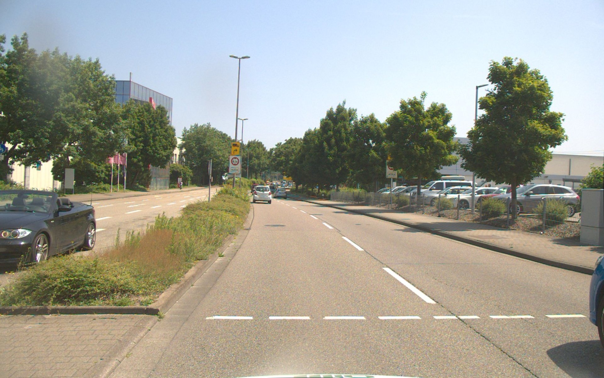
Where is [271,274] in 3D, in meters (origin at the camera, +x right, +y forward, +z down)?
(-0.63, 9.03, 1.49)

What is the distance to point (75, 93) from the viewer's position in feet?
146

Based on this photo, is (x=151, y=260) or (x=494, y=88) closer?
(x=151, y=260)

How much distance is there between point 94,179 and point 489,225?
2232 inches

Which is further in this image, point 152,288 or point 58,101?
point 58,101

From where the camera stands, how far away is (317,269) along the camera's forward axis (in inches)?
383

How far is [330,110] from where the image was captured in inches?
2617

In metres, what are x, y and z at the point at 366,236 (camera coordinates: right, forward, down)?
(1.93, 16.41, 1.55)

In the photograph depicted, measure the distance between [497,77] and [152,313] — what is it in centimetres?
1715

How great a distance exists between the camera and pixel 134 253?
335 inches

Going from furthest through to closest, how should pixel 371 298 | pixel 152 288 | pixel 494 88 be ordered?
pixel 494 88 → pixel 371 298 → pixel 152 288

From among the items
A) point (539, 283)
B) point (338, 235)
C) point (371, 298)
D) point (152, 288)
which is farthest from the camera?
point (338, 235)

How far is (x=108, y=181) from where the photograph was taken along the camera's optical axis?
74252mm

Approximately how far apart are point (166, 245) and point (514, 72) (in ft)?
52.1

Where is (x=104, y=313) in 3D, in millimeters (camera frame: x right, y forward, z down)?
(-2299, 5763, 1383)

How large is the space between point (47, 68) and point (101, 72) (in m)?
16.6

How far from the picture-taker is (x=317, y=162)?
65.2m

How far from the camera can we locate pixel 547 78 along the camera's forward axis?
833 inches

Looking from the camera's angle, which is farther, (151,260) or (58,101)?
(58,101)

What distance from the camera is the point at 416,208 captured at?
32.3 meters

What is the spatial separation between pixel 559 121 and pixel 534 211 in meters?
5.35

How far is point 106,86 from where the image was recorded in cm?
5202

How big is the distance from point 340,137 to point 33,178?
3883 cm
